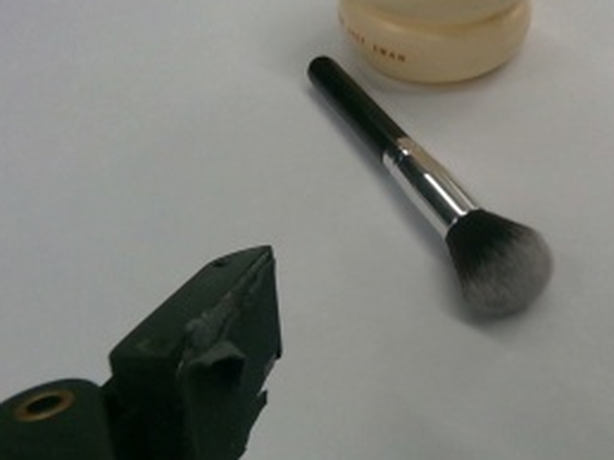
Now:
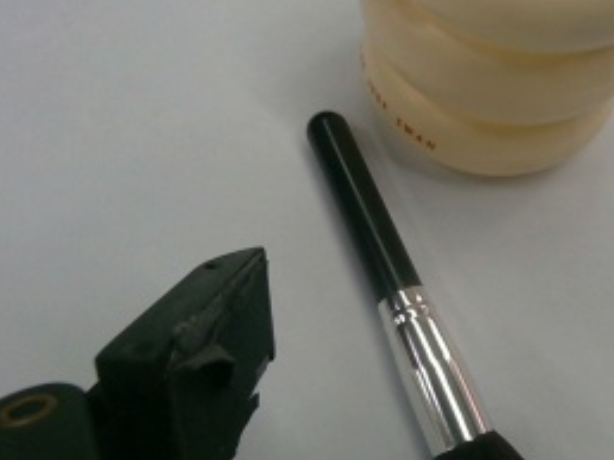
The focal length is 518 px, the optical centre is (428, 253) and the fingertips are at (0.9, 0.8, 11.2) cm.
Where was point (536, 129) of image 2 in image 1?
[484, 23]
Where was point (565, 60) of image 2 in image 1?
out of view
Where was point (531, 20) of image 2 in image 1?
out of view
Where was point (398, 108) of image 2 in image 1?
[373, 37]
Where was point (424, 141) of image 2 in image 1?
[396, 57]
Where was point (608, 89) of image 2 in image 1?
out of view
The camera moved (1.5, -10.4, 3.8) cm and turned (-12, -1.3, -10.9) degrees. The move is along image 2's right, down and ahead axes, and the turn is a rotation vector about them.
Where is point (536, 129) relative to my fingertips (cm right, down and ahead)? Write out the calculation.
In image 1: (484, 23)
Lens distortion: small
Corrected for the turn = (484, 23) rotated by (12, 1.3, 10.9) degrees = (563, -104)
Shift in y = -104 − 129 = -233 px
Pixels from centre = -104 − 253 = -357 px
Depth = (focal length × move down − pixels from centre × move ahead) ÷ shift = (518 × (-10.4) − (-357) × 3.8) ÷ (-233) = (-5387.2 − (-1356.6)) ÷ (-233) = -4030.6 ÷ (-233) = 17.3 cm
Right of the camera = (x − centre x) × depth ÷ focal length = (536 − 428) × 17.3 ÷ 518 = 3.6 cm
Down from the camera = (y − centre y) × depth ÷ focal length = (129 − 253) × 17.3 ÷ 518 = -4.1 cm
From the fingertips = (right, down, depth) − fingertips = (3.6, -4.1, 17.3) − (0.9, 0.8, 11.2) = (2.7, -4.9, 6.1) cm
Between the fingers? no
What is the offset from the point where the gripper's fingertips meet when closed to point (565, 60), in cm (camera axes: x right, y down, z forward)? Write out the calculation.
In image 1: out of view, so can't triangulate
Depth by eye ≈ 14.4 cm
Right of the camera = (x − centre x) × depth ÷ focal length = (565 − 428) × 14.4 ÷ 518 = 3.8 cm
Down from the camera = (y − centre y) × depth ÷ focal length = (60 − 253) × 14.4 ÷ 518 = -5.4 cm
From the fingertips = (right, down, depth) − fingertips = (3.8, -5.4, 14.4) − (0.9, 0.8, 11.2) = (2.9, -6.2, 3.2) cm
Between the fingers? no
